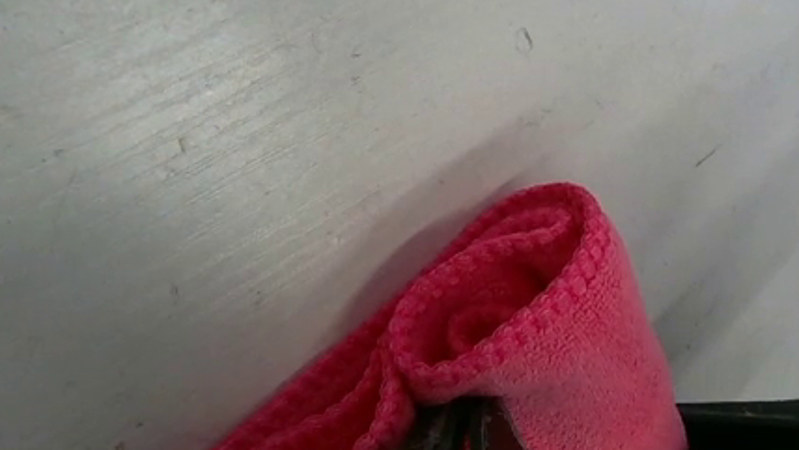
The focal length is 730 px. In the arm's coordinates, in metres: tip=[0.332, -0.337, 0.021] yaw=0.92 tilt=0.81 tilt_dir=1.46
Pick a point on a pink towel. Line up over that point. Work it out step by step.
Pink towel: pixel (527, 316)
Where the gripper would land: (434, 371)
Offset right in the picture ≈ -0.002 m
Offset up in the picture ≈ 0.027 m
Picture right, in the arm's axes = (cos(yaw), sin(yaw)) = (cos(0.92), sin(0.92)) = (0.606, 0.796)
Picture up, in the arm's axes = (-sin(yaw), cos(yaw)) = (-0.796, 0.606)
Move = offset right · picture right + offset up · picture up = -0.002 · (0.606, 0.796) + 0.027 · (-0.796, 0.606) = (-0.023, 0.015) m
Goal = tip + move = (0.332, -0.337) + (-0.023, 0.015) = (0.309, -0.322) m
Distance to move = √((-0.023)² + 0.015²) = 0.027 m
Lined up before moving (within 0.02 m)? 0.027 ≥ 0.02, so no
